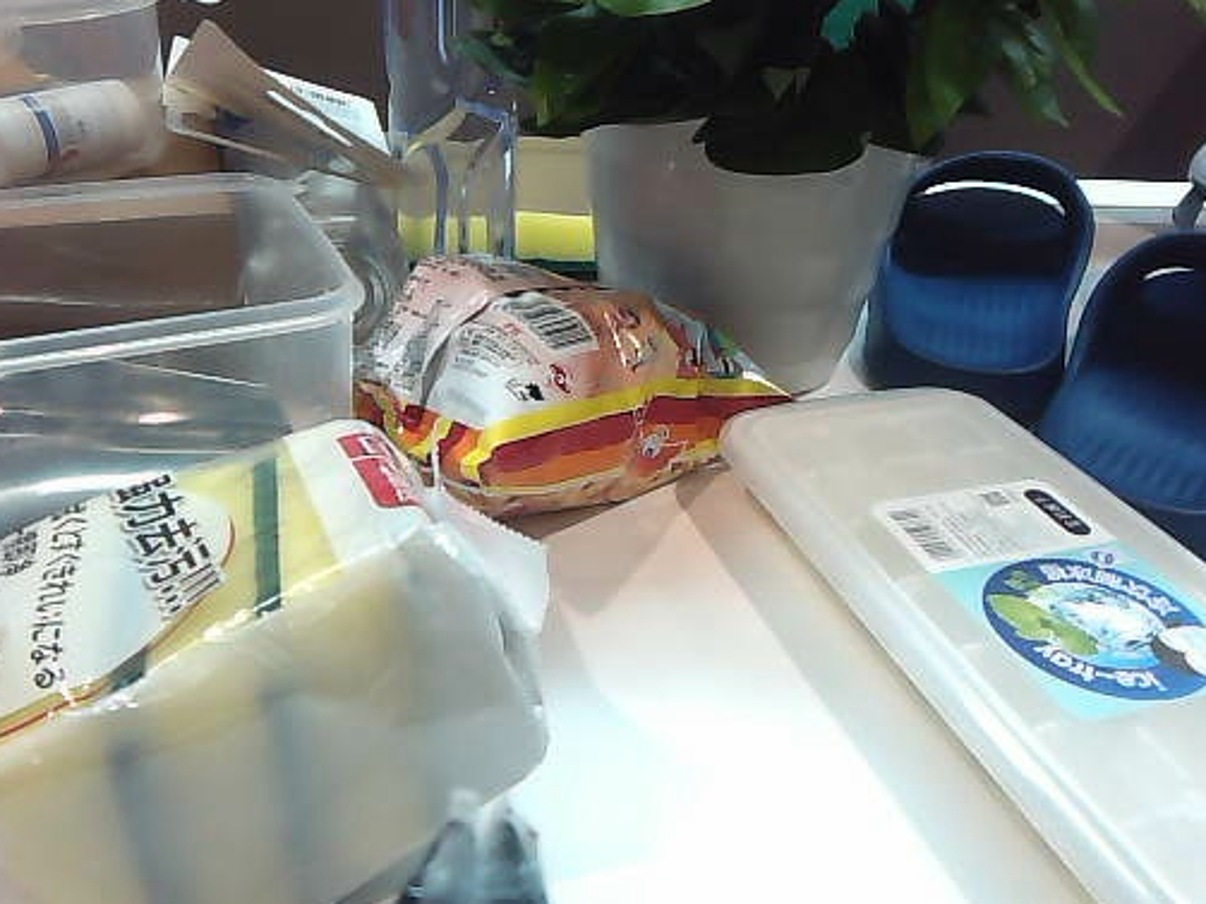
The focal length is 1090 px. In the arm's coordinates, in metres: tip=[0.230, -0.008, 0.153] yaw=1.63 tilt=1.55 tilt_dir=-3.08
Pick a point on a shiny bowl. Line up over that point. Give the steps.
Shiny bowl: at (15, 459)
Spot straight below the gripper: below the picture
Gap right in the picture ≈ -0.152 m
Gap up in the picture ≈ 0.199 m
Picture right, in the arm's axes = (cos(yaw), sin(yaw)) = (cos(1.63), sin(1.63)) = (-0.059, 0.998)
Picture up, in the arm's axes = (-sin(yaw), cos(yaw)) = (-0.998, -0.059)
Move = gap right * picture right + gap up * picture up = -0.152 * (-0.059, 0.998) + 0.199 * (-0.998, -0.059) = (-0.190, -0.163) m
New position = tip + move = (0.230, -0.008) + (-0.190, -0.163) = (0.040, -0.171) m
Length of the move = sqrt((-0.190)^2 + (-0.163)^2) = 0.250 m
Lined up before the move (within 0.02 m)? 0.250 >= 0.02, so no
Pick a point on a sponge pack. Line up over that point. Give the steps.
Sponge pack: at (200, 682)
Spot straight below the gripper: below the picture
Gap right in the picture ≈ -0.064 m
Gap up in the picture ≈ 0.088 m
Picture right, in the arm's axes = (cos(yaw), sin(yaw)) = (cos(1.63), sin(1.63)) = (-0.059, 0.998)
Picture up, in the arm's axes = (-sin(yaw), cos(yaw)) = (-0.998, -0.059)
Move = gap right * picture right + gap up * picture up = -0.064 * (-0.059, 0.998) + 0.088 * (-0.998, -0.059) = (-0.084, -0.069) m
New position = tip + move = (0.230, -0.008) + (-0.084, -0.069) = (0.146, -0.077) m
Length of the move = sqrt((-0.084)^2 + (-0.069)^2) = 0.109 m
Lined up before the move (within 0.02 m)? 0.109 >= 0.02, so no
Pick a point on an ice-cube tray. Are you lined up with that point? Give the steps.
Ice-cube tray: at (1044, 636)
Spot straight below the gripper: below the picture
Gap right in the picture ≈ 0.138 m
Gap up in the picture ≈ 0.168 m
Picture right, in the arm's axes = (cos(yaw), sin(yaw)) = (cos(1.63), sin(1.63)) = (-0.059, 0.998)
Picture up, in the arm's axes = (-sin(yaw), cos(yaw)) = (-0.998, -0.059)
Move = gap right * picture right + gap up * picture up = 0.138 * (-0.059, 0.998) + 0.168 * (-0.998, -0.059) = (-0.176, 0.128) m
New position = tip + move = (0.230, -0.008) + (-0.176, 0.128) = (0.054, 0.120) m
Length of the move = sqrt((-0.176)^2 + 0.128^2) = 0.218 m
Lined up (within 0.02 m)? 0.218 >= 0.02, so no
